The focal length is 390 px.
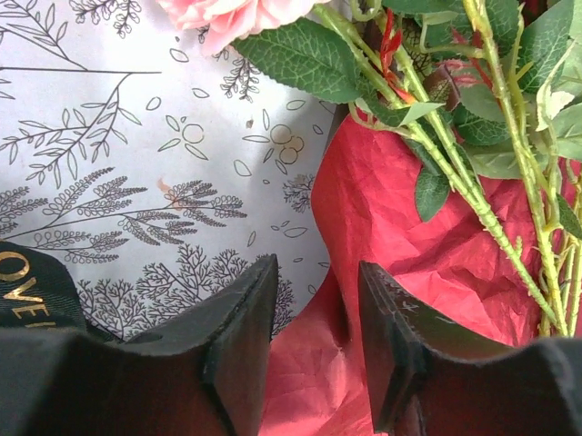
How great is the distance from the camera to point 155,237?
165 millimetres

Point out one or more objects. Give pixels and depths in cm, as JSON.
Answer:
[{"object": "black ribbon", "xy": [1, 277], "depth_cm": 12.7}, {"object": "tablecloth", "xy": [73, 135], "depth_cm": 14.8}]

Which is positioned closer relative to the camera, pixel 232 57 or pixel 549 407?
pixel 549 407

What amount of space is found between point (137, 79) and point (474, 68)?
5.28 inches

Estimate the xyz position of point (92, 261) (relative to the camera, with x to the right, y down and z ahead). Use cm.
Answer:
(-7.7, 1.7, 15.9)

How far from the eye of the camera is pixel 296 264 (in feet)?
0.616

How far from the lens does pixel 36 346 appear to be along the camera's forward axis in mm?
34

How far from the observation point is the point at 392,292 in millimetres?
104

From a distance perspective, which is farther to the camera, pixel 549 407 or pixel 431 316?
pixel 431 316

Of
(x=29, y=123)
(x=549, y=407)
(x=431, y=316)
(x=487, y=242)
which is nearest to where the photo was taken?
(x=549, y=407)

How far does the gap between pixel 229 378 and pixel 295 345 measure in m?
0.117

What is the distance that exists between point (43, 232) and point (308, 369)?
125 mm

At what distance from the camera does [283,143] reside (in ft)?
0.568

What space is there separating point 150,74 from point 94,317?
0.098 meters

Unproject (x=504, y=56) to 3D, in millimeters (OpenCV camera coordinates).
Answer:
(85, -64, 148)

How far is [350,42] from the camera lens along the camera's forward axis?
0.143m

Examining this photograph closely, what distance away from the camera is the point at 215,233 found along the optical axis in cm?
17.2

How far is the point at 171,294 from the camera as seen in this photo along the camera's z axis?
172 millimetres
